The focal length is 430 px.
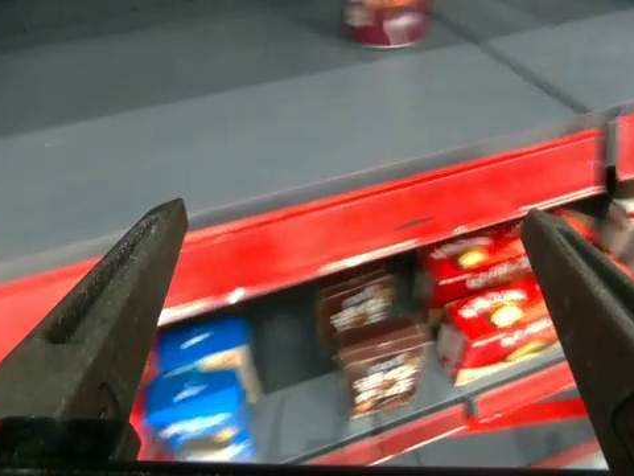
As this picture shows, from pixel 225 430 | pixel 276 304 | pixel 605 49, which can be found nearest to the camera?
pixel 605 49

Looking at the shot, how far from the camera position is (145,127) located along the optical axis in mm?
284

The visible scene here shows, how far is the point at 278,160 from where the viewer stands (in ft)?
0.816

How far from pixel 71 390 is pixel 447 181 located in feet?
0.701

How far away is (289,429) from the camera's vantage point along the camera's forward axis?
1.760 ft

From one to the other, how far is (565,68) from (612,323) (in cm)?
27.7

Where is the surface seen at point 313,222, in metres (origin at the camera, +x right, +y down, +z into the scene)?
(-0.002, -0.008, 0.226)

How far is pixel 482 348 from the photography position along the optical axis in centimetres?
52.7

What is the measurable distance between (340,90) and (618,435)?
26.2cm

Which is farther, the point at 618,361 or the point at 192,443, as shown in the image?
the point at 192,443

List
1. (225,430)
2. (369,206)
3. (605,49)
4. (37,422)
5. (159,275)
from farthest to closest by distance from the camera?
1. (225,430)
2. (605,49)
3. (369,206)
4. (159,275)
5. (37,422)

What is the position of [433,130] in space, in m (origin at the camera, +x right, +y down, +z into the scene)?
(0.069, -0.064, 0.259)

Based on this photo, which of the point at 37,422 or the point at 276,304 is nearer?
the point at 37,422

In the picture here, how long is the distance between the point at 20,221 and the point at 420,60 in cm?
28.1

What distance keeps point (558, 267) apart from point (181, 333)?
17.80 inches

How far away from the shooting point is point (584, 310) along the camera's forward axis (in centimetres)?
9.4

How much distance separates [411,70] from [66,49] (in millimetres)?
288

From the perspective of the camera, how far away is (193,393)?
0.446 metres

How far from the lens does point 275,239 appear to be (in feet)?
0.740

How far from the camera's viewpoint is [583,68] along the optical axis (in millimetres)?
297

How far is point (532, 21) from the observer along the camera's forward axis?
35.7cm

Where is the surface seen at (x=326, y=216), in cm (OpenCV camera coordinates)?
(0.5, -1.1, 22.6)

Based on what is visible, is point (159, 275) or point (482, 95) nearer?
point (159, 275)
